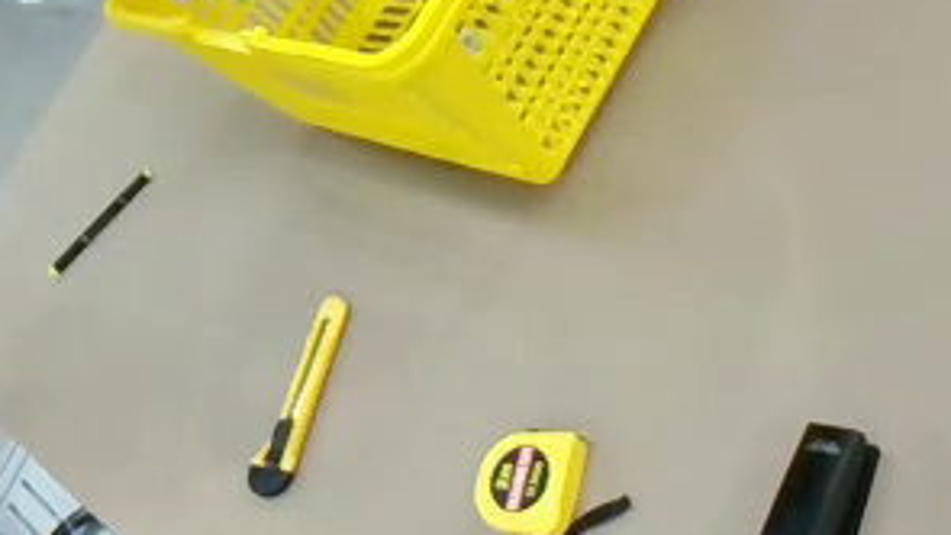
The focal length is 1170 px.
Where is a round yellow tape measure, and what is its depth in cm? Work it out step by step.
Position in the image: (533, 475)
Edges: (495, 524), (589, 457)
Apparent size = √((589 - 495)² + (524 - 457)²) = 115 px
True size ≈ 6.4 cm
Distance from the camera = focal length × true size / apparent size = 1170 × 6.4 / 115 = 65.1 cm
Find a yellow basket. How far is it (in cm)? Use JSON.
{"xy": [488, 46], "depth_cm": 65.3}
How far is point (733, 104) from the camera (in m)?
0.721
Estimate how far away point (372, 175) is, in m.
0.853
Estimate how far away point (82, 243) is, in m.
1.008
